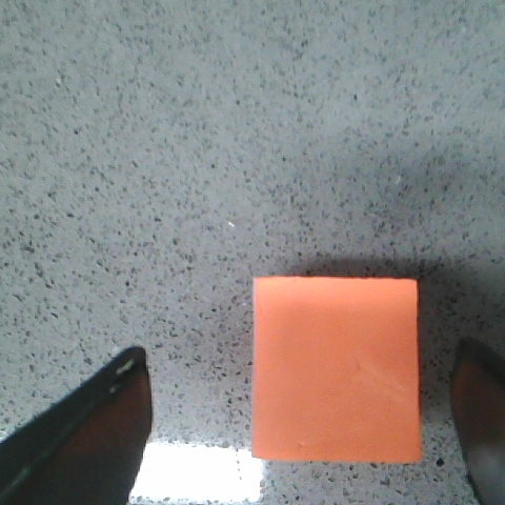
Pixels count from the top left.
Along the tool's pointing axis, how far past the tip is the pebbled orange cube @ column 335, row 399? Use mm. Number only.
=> 49
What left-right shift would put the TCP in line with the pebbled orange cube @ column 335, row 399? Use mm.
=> right by 9
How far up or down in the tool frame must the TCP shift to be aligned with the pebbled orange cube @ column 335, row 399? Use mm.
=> down by 42
